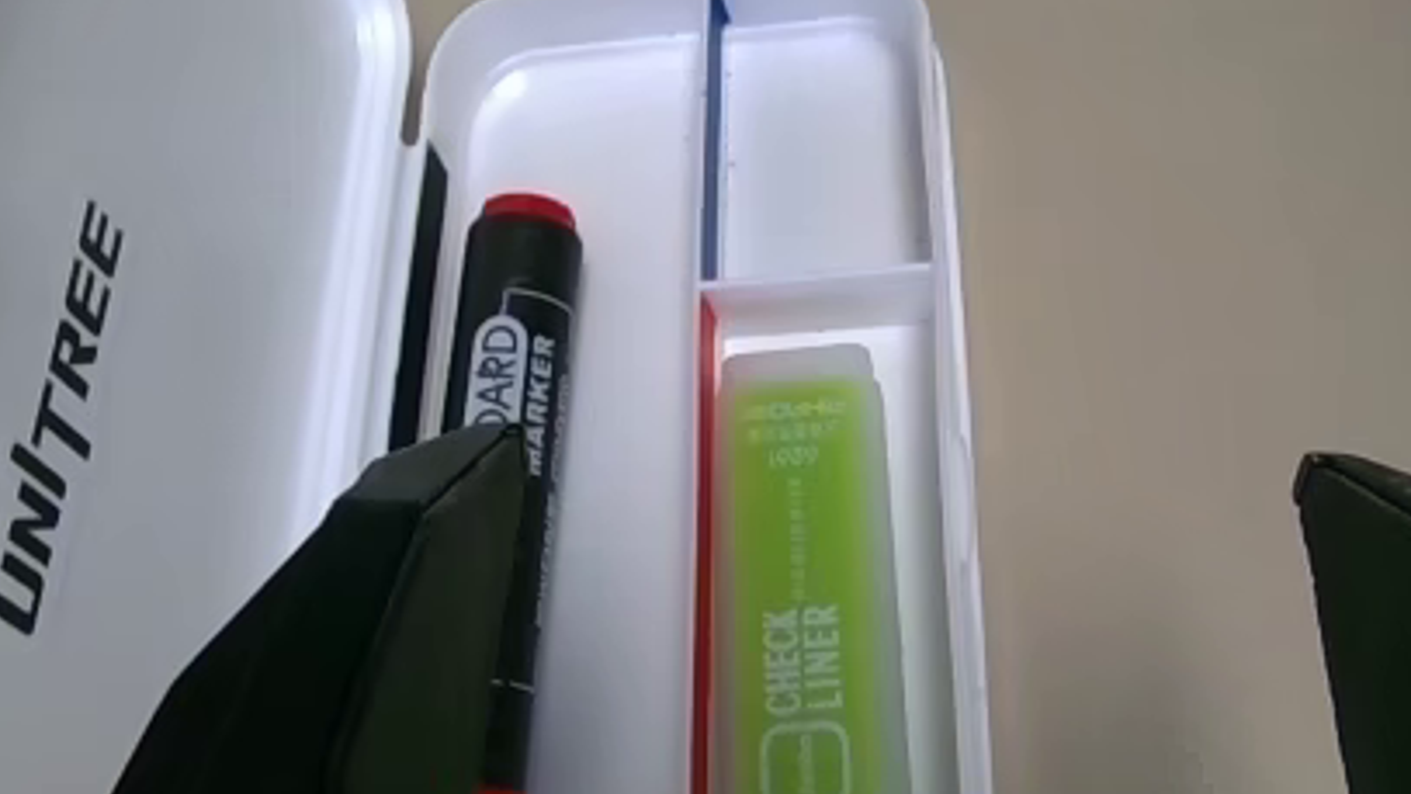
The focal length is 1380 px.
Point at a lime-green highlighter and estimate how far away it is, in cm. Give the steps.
Position in the image: (812, 750)
Opposite edges: (719, 692), (899, 681)
Size in pixels = √((899 − 719)² + (692 − 681)²) = 180 px
True size ≈ 2.4 cm
Depth = focal length × true size / size in pixels = 1380 × 2.4 / 180 = 18.4 cm
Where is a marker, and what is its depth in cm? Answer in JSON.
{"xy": [521, 247], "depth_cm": 21.2}
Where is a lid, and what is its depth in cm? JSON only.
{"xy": [81, 98], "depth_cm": 17.0}
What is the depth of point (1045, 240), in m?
0.225
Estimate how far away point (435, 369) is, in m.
0.217
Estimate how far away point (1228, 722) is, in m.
0.190
